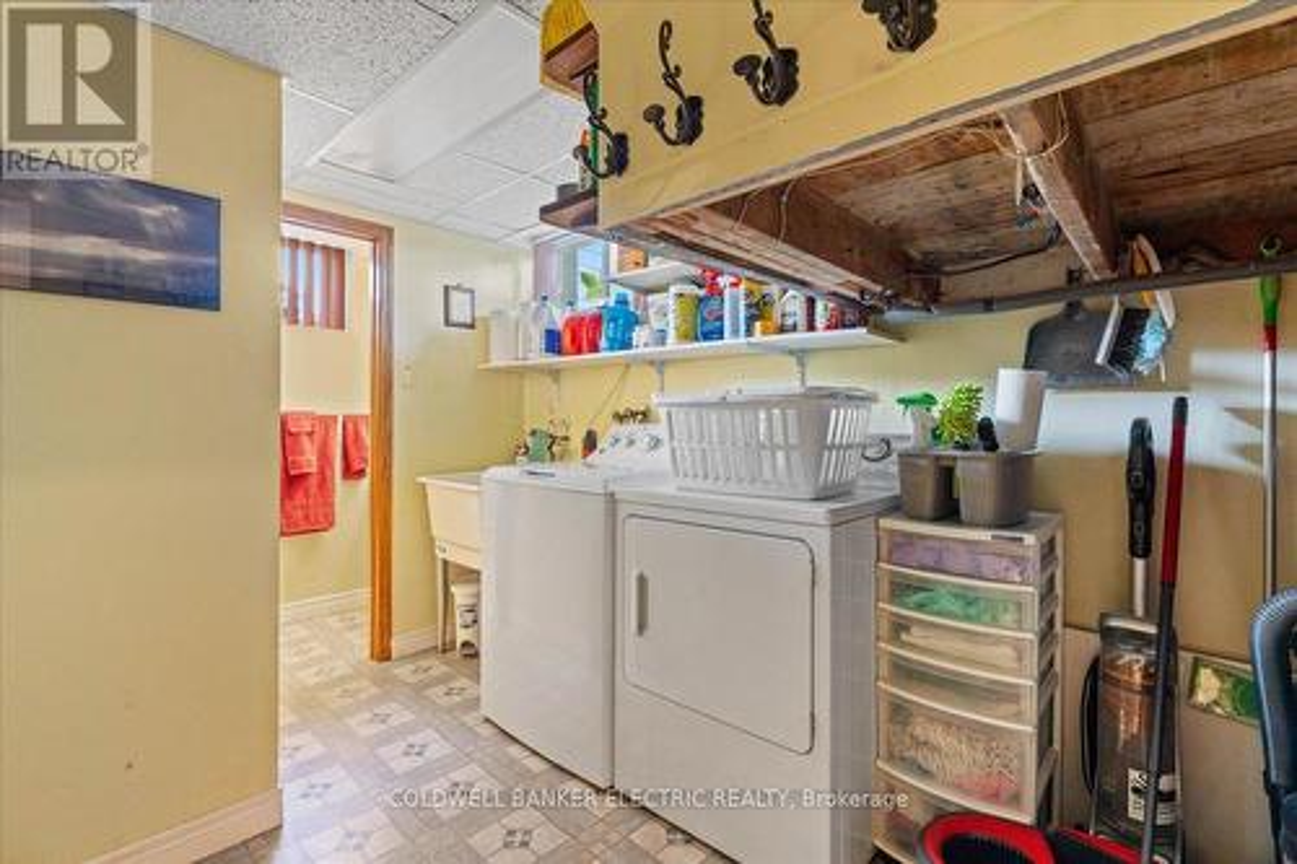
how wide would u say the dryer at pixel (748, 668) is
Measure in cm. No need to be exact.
65 cm
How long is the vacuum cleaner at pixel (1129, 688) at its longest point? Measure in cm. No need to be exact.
100 cm
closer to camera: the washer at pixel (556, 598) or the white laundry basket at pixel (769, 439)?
The white laundry basket
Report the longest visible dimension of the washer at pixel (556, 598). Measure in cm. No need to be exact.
107 cm
